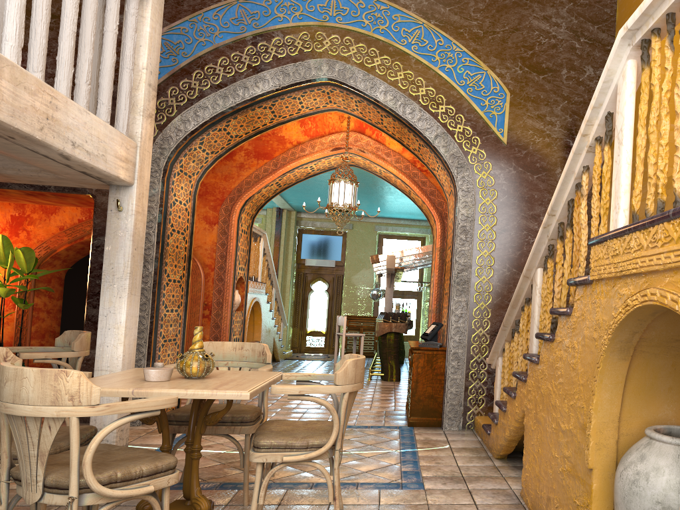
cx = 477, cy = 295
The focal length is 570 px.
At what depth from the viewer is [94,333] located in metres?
6.75

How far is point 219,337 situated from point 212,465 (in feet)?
17.2

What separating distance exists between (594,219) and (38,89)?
11.7ft

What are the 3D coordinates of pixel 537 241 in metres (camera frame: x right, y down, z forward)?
(0.49, -0.44, 4.62)

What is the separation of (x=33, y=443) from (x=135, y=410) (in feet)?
1.39

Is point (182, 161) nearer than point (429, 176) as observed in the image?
Yes

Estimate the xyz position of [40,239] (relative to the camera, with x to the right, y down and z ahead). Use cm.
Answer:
(-740, -95, 959)

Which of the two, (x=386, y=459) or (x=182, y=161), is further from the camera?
(x=182, y=161)

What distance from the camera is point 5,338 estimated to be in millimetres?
9484

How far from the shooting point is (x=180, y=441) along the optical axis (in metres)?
4.20

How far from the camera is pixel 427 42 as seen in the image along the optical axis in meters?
7.38

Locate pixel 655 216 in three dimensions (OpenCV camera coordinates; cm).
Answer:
(78, -35, 249)

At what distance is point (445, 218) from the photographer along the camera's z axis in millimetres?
10589

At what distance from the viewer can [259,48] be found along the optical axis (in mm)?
7095

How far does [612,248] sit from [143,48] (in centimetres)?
452

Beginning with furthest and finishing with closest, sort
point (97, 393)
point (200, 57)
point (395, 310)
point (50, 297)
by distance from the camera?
point (395, 310), point (50, 297), point (200, 57), point (97, 393)

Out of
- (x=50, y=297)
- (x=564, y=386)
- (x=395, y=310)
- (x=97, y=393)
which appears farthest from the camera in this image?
(x=395, y=310)

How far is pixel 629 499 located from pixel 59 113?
4293 millimetres

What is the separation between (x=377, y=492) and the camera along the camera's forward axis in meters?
4.65

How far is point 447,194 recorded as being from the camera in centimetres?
823

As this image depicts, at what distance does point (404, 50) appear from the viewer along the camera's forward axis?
7336mm

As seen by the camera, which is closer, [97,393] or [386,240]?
[97,393]

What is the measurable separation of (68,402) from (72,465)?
0.29 metres
